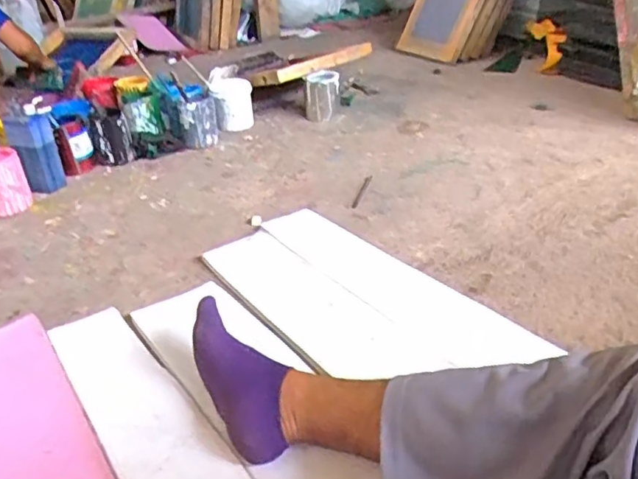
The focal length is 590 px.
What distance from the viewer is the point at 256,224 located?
3.819 ft

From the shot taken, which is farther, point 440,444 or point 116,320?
point 116,320

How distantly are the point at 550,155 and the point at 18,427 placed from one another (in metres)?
1.147

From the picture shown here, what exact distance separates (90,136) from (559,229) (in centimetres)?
103.4

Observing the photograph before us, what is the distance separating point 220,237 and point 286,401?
19.31 inches

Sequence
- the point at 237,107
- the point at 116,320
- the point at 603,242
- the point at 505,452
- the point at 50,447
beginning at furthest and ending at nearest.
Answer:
1. the point at 237,107
2. the point at 603,242
3. the point at 116,320
4. the point at 50,447
5. the point at 505,452

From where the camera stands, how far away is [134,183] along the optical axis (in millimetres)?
1322

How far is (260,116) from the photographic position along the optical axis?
155.1 centimetres

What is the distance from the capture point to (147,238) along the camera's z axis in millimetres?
1121

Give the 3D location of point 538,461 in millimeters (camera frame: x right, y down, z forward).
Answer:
(203, 206, 551)

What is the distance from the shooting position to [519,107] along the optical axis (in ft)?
4.939

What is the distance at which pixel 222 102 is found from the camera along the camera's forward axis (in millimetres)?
1508

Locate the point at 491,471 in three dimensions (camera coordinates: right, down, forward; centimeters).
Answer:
(16.6, 22.3, 56.9)

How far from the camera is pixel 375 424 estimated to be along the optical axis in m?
0.662

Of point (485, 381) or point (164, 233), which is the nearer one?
point (485, 381)

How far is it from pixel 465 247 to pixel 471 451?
0.534 metres

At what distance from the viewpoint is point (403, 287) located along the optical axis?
3.058 ft

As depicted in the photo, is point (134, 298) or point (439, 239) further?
point (439, 239)

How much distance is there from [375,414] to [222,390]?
0.647 ft

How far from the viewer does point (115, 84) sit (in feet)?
5.012

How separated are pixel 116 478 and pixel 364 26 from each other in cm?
194.4

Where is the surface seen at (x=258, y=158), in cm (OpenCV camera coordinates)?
(-14.4, -19.4, 139.1)

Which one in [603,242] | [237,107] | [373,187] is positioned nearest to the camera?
[603,242]
